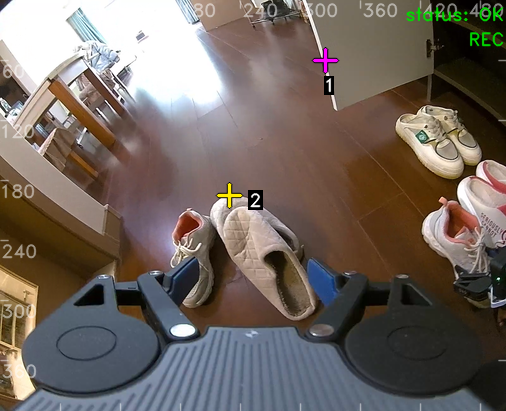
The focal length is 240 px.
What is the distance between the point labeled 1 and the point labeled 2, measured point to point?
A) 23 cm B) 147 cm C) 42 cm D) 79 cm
C) 42 cm
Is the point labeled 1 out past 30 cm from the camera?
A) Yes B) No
A) Yes
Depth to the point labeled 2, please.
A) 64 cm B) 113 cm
A) 64 cm
